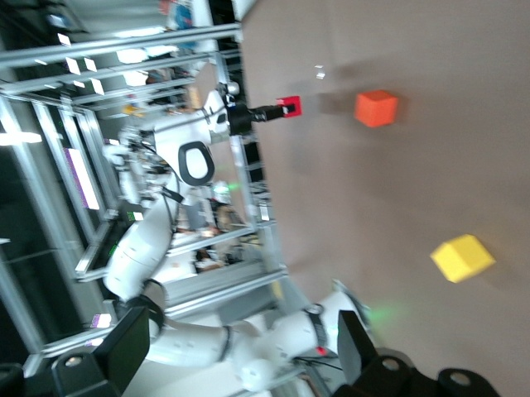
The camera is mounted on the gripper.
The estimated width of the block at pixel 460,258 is 71 millimeters.
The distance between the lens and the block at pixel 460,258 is 476 millimeters.
